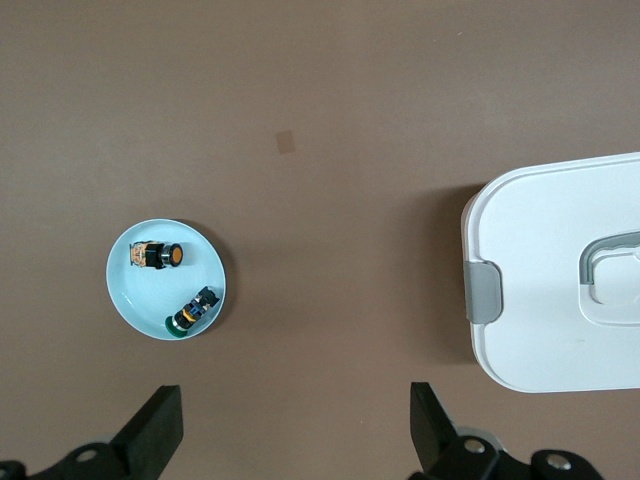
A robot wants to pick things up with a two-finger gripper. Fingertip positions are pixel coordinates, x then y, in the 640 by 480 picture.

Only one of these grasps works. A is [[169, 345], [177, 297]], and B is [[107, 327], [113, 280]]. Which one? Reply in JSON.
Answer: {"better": "A", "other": "finger_hits_object"}

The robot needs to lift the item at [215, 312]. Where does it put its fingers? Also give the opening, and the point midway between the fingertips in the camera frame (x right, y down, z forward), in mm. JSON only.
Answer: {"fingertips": [[180, 302], [199, 338]], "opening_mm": 63, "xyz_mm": [-201, 115, 584]}

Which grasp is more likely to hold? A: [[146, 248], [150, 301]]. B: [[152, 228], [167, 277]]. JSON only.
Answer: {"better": "B", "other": "finger_hits_object"}

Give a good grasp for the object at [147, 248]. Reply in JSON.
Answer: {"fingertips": [[159, 234], [160, 272]]}

